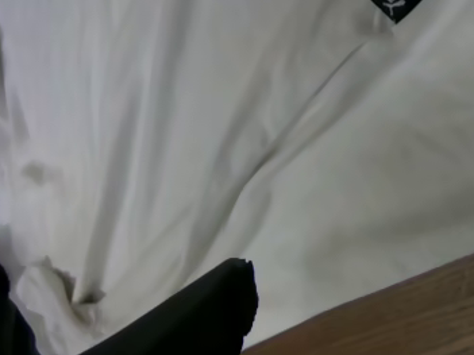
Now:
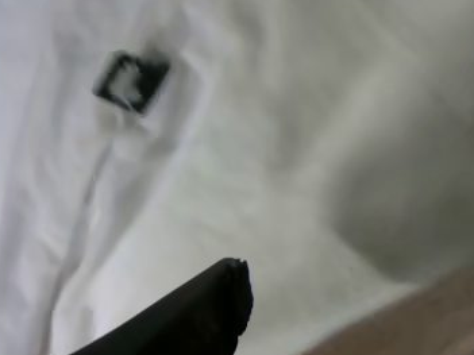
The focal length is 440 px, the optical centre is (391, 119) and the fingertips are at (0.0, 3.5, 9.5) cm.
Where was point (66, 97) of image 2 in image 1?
[332, 2]
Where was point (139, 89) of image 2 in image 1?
[405, 0]
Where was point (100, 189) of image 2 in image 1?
[333, 84]
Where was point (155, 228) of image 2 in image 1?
[358, 127]
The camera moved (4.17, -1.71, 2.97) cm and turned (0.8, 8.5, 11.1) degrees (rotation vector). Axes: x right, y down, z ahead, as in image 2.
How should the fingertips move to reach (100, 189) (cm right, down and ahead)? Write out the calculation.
Same point in image 1: (333, 84)
Lens distortion: small
Corrected for the turn = (333, 84) rotated by (-0.8, -8.5, -11.1) degrees = (260, 108)
Parallax in x = 260 - 100 = 160 px
Pixels from centre = 260 - 391 = -131 px
Depth = (focal length * move right - pixels from centre * move ahead) / parallax = (440 * 4.17 - (-131) * 2.97) / 160 = (1834.8 - (-389.07)) / 160 = 2223.87 / 160 = 13.9 cm
Right of the camera = (x - centre x) * depth / focal length = (100 - 391) * 13.9 / 440 = -9.2 cm
Down from the camera = (y - centre y) * depth / focal length = (189 - 119) * 13.9 / 440 = 2.2 cm
From the fingertips = (right, down, depth) - fingertips = (-9.2, 2.2, 13.9) - (0.0, 3.5, 9.5) = (-9.2, -1.3, 4.4) cm
Would closing now pinch that exact spot? no
